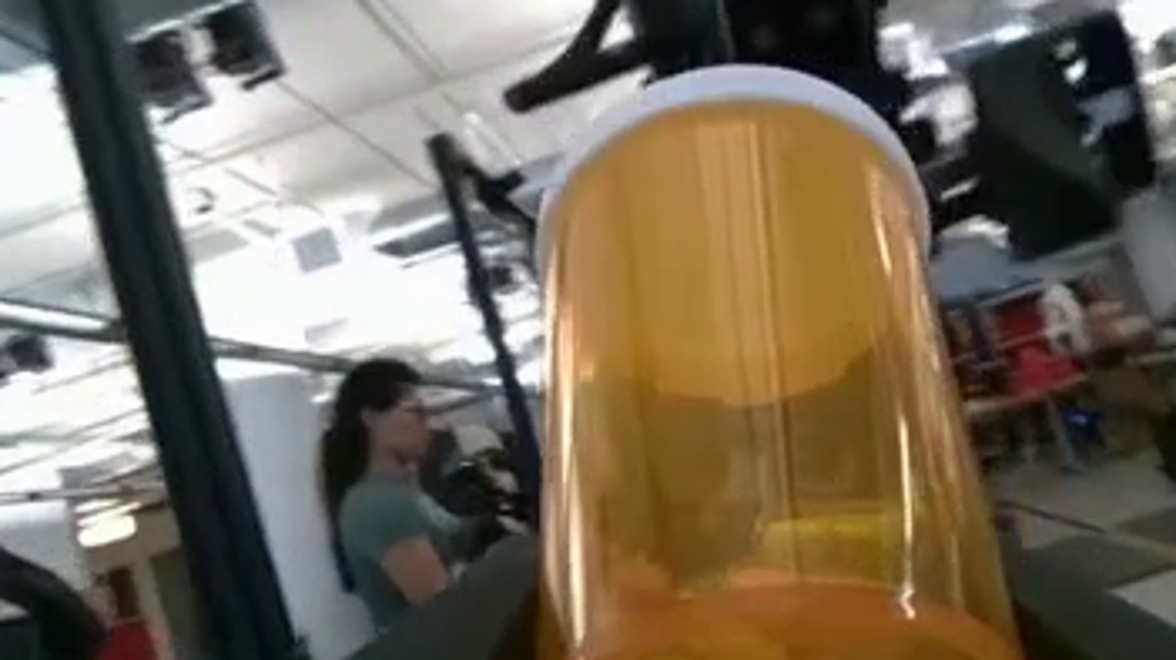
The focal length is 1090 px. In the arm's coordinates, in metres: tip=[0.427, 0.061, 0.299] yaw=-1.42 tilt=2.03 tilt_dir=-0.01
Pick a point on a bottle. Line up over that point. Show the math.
Bottle: pixel (768, 457)
Going straight down, the gripper lands at: (777, 564)
Error right in the image ≈ 0.000 m
Error up in the image ≈ -0.021 m (measured parallel to the ground, though from here the point appears above the landing spot)
Image right, in the arm's axes = (cos(yaw), sin(yaw)) = (cos(-1.42), sin(-1.42)) = (0.150, -0.989)
Image up, in the arm's axes = (-sin(yaw), cos(yaw)) = (0.989, 0.150)
Move = error right · image right + error up · image up = 0.000 · (0.150, -0.989) + (-0.021) · (0.989, 0.150) = (-0.021, -0.003) m
New position = tip + move = (0.427, 0.061) + (-0.021, -0.003) = (0.406, 0.058) m
Length of the move = √((-0.021)² + (-0.003)²) = 0.021 m
Lined up before moving (within 0.02 m)? 0.021 ≥ 0.02, so no
